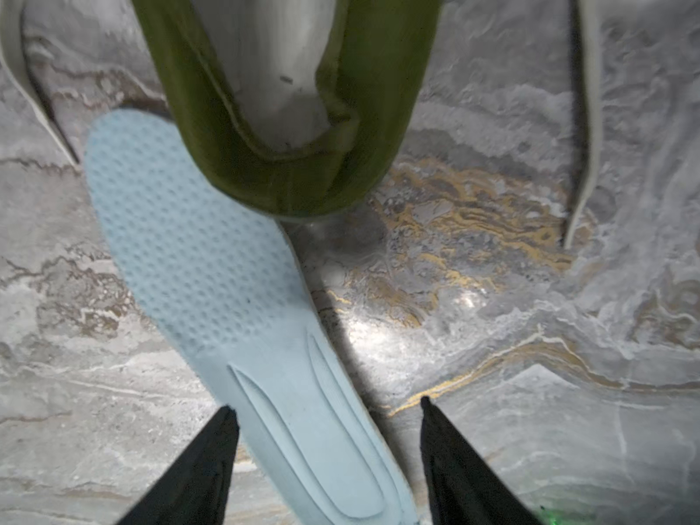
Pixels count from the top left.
Query: depth check: the surface at <140, 96> vs the surface at <39, 485>, which is farther
Result: surface at <39, 485>
Query: What distance is the surface at <96, 212> from the camera at, in mm? Just the number.
Result: 134
Query: From the camera's point of view, is the surface at <244, 480> or the surface at <605, 260> farther away?
Result: surface at <244, 480>
